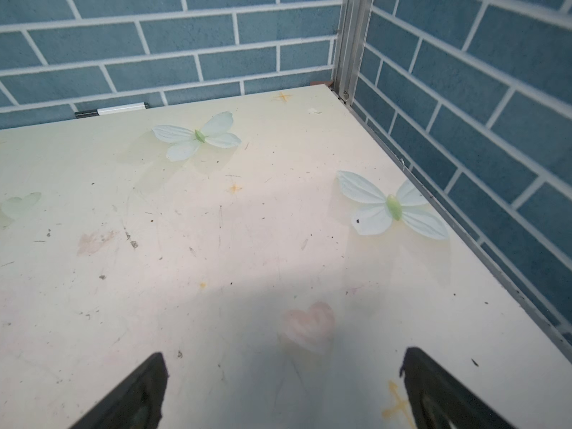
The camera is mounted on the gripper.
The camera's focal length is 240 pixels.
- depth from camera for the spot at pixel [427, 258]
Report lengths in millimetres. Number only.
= 212
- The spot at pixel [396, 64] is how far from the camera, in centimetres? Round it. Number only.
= 34
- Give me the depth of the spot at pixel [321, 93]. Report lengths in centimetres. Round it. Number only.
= 40
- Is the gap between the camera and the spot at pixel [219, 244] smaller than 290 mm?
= yes
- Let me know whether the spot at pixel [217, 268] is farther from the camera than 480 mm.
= no
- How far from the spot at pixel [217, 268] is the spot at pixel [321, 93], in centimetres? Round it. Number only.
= 32
